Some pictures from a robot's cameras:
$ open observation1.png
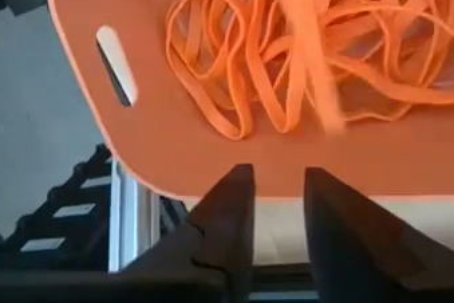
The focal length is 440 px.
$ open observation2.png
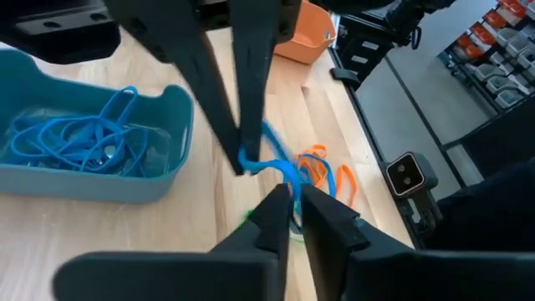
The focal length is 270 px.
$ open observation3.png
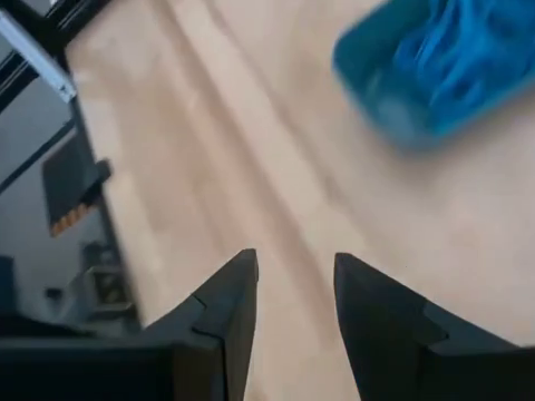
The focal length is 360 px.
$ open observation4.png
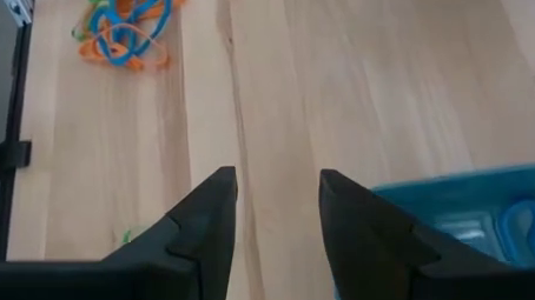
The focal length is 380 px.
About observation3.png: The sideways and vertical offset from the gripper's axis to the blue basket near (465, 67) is 12.5 centimetres to the right and 5.6 centimetres up.
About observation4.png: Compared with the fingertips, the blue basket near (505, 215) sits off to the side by 13.1 centimetres to the right.
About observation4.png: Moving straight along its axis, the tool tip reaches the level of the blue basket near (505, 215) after 7.8 centimetres.
